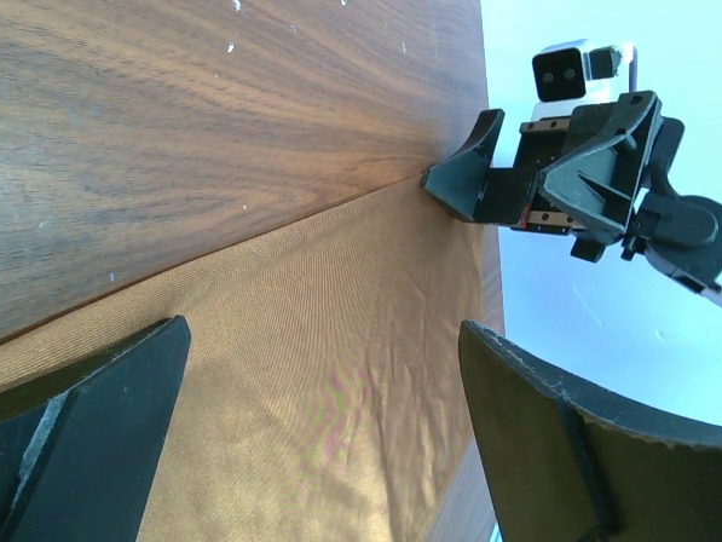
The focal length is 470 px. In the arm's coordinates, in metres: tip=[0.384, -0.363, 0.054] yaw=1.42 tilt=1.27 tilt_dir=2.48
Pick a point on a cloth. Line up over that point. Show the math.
Cloth: pixel (321, 426)
Spot straight below the gripper: (223, 332)
Gap right in the image ≈ 0.067 m
Gap up in the image ≈ -0.044 m
Image right, in the arm's axes = (cos(yaw), sin(yaw)) = (cos(1.42), sin(1.42)) = (0.150, 0.989)
Image up, in the arm's axes = (-sin(yaw), cos(yaw)) = (-0.989, 0.150)
Move = gap right × image right + gap up × image up = 0.067 × (0.150, 0.989) + (-0.044) × (-0.989, 0.150) = (0.054, 0.060) m
Target = tip + move = (0.384, -0.363) + (0.054, 0.060) = (0.438, -0.303) m
Distance to move = √(0.054² + 0.060²) = 0.081 m
Lined up already (within 0.02 m)? 0.081 ≥ 0.02, so no
